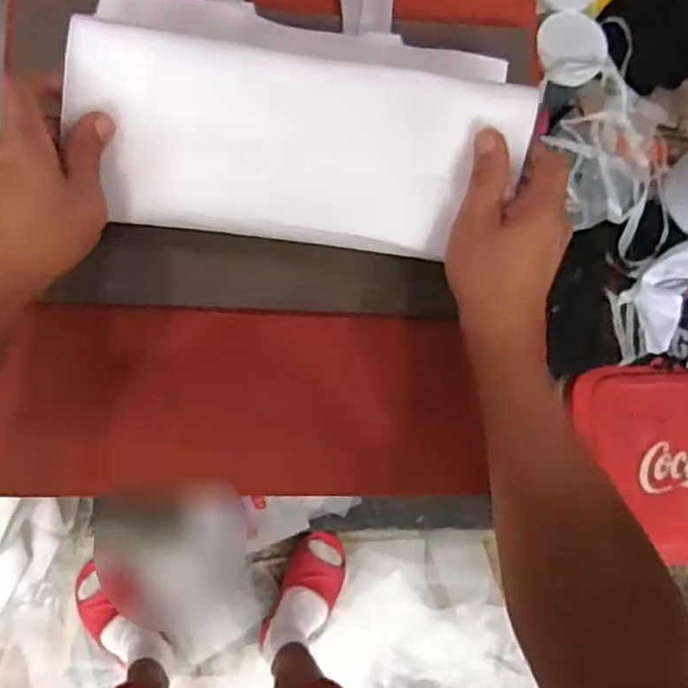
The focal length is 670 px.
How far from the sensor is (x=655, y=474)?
1.050 m

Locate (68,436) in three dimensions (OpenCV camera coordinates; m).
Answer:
(-0.197, 0.066, 0.464)

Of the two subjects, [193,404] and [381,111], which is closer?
[381,111]

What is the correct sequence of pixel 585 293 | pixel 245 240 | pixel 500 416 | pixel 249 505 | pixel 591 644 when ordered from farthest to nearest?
pixel 585 293 > pixel 249 505 > pixel 245 240 > pixel 500 416 > pixel 591 644

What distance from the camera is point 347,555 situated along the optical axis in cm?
133.9

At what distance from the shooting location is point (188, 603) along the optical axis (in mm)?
1288

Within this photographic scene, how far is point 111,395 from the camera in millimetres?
473

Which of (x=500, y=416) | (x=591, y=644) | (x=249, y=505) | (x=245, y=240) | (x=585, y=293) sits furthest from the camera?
(x=585, y=293)

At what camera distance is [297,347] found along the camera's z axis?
1.633 ft

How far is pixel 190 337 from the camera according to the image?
1.589 feet

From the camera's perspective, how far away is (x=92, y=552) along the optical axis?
1.274 meters

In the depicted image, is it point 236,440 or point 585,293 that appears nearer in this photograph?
point 236,440

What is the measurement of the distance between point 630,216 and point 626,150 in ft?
0.310

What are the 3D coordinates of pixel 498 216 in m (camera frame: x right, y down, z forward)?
(0.096, -0.080, 0.428)

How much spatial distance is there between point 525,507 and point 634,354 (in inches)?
27.17

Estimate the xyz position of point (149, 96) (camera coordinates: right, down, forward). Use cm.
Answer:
(-12.5, -15.8, 43.0)

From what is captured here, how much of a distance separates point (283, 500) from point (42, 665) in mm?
788

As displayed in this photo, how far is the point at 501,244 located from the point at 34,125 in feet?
0.946

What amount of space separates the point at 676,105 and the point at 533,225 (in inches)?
32.51

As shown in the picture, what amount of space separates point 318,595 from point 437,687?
311 mm

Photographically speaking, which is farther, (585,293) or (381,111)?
(585,293)

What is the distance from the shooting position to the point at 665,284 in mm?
1010

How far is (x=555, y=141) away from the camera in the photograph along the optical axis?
913 mm
